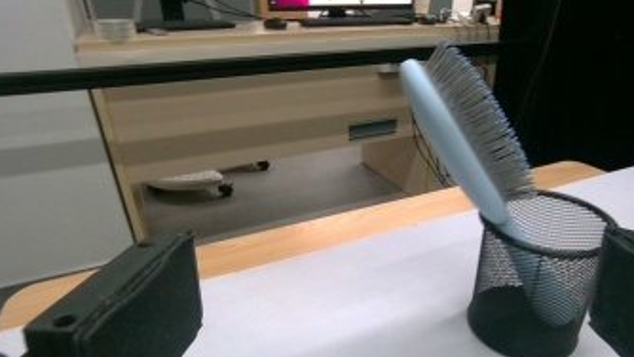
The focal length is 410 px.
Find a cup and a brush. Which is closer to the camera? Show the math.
Cup: pixel (534, 280), depth ~ 26.4 cm
Brush: pixel (460, 116), depth ~ 22.7 cm
Comparison: 22.7 < 26.4
Answer: brush
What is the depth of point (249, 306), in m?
0.347
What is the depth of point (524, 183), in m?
0.248
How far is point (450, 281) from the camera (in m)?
0.378
